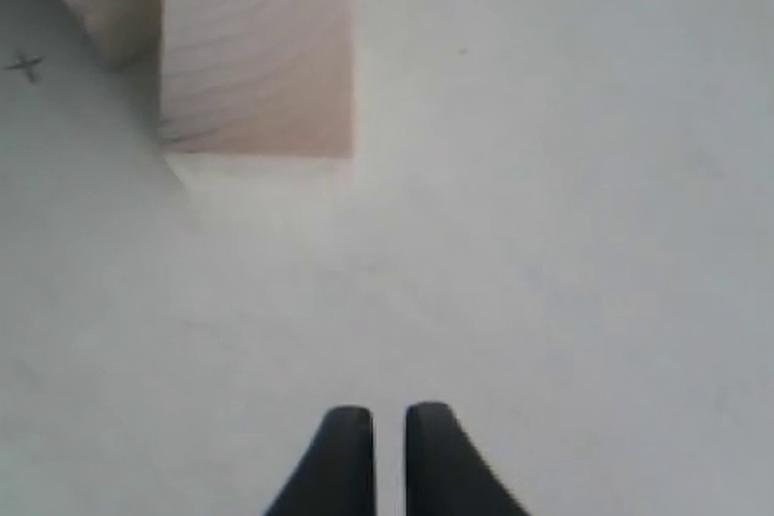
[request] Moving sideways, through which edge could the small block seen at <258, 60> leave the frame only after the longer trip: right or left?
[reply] right
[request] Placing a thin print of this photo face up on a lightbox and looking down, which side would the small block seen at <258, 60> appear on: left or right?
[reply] left
